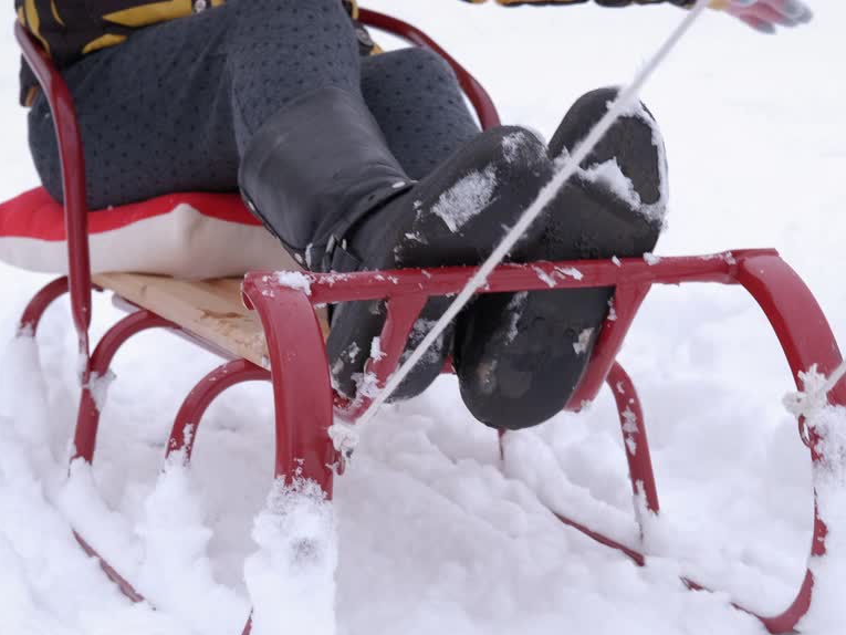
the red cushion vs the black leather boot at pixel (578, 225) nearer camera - The black leather boot
